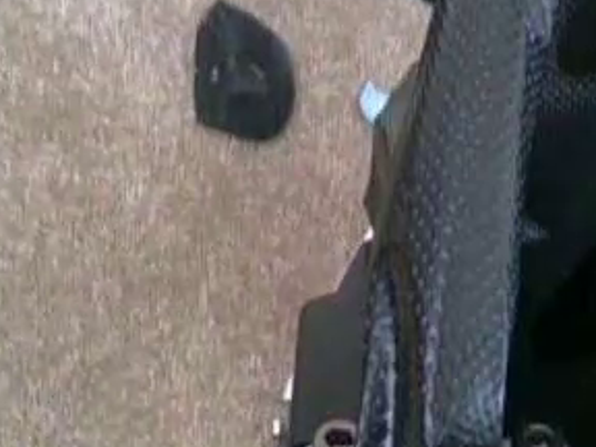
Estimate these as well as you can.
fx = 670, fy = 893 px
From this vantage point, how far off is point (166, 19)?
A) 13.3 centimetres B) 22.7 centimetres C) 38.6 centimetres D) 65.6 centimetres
C
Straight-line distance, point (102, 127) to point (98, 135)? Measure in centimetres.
0.4 centimetres
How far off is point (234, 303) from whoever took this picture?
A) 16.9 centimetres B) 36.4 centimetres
B
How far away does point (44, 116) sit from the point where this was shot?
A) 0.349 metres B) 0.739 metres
A
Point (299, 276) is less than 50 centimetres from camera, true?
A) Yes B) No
A
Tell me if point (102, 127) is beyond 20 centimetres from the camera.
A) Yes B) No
A
